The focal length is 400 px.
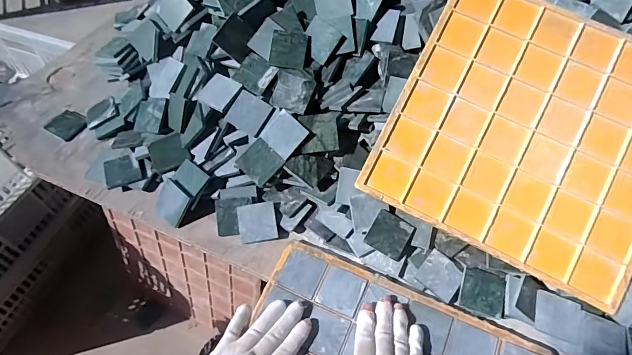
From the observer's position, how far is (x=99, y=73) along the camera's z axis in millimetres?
704

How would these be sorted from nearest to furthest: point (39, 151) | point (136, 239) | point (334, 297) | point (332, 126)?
point (334, 297), point (332, 126), point (39, 151), point (136, 239)

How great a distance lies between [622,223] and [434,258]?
22.3 cm

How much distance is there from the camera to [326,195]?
54.5 cm

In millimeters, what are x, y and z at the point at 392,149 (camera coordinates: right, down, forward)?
(99, -36, 518)

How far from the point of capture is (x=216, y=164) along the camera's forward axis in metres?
0.573

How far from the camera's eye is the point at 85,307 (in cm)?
111.9

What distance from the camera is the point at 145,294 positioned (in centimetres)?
97.1

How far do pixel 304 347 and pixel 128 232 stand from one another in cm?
51.1

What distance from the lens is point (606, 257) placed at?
47.4 cm

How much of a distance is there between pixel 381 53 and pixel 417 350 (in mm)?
383

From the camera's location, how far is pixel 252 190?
1.859ft

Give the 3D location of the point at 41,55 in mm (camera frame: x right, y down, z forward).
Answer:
(-568, -253, 830)

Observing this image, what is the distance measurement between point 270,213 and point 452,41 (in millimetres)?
333

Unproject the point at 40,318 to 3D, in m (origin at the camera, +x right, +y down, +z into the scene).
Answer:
(-0.668, 0.342, 0.971)

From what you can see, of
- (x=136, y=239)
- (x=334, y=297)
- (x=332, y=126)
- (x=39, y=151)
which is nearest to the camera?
(x=334, y=297)

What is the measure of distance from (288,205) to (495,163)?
27.5 cm

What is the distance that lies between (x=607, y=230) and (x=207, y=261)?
2.047 feet

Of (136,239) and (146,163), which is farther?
(136,239)

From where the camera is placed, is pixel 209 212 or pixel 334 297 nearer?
pixel 334 297

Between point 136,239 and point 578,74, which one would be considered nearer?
point 578,74

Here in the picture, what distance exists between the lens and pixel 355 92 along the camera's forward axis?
1.835 ft

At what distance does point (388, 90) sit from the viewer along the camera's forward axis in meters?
0.548
